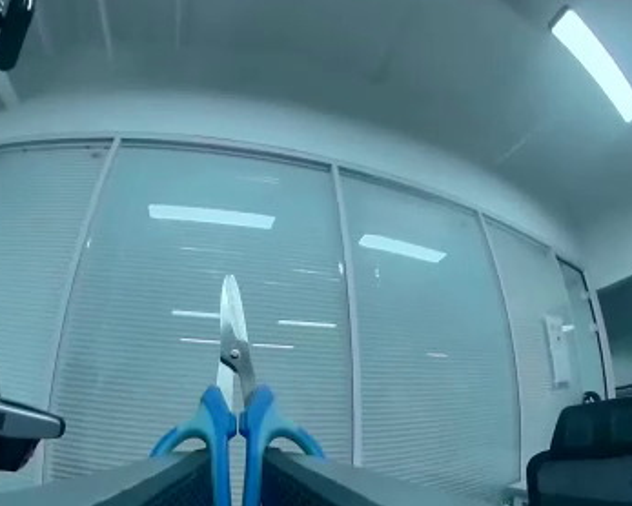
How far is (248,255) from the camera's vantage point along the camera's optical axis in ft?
3.48

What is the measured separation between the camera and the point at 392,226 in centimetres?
146.0

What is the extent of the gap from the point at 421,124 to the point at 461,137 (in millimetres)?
494

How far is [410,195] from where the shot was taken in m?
1.67

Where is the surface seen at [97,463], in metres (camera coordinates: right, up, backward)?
(-0.640, -0.629, -0.495)

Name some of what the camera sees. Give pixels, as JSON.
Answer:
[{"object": "scissors", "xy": [232, 445]}]

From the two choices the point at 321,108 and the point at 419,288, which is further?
the point at 321,108

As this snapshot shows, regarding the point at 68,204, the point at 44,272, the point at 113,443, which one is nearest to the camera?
the point at 113,443

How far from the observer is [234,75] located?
1.65m

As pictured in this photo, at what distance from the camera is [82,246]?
32.11 inches

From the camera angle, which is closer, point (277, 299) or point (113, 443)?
point (113, 443)

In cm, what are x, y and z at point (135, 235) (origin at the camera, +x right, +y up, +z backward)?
(-68.3, 9.6, -92.5)

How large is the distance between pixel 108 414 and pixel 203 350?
386 mm

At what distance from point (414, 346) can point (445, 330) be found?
8.90 inches

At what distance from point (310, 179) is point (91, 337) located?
119.4 centimetres

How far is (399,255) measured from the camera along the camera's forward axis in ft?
4.53

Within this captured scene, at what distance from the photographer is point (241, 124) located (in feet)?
4.73

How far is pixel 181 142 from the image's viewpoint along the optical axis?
48.15 inches
